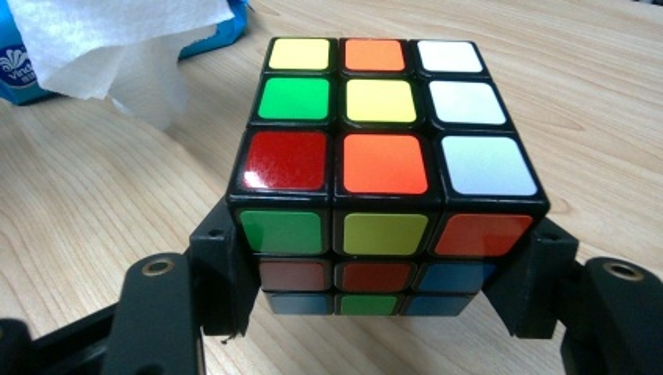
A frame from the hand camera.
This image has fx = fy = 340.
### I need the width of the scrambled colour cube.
58 mm wide.

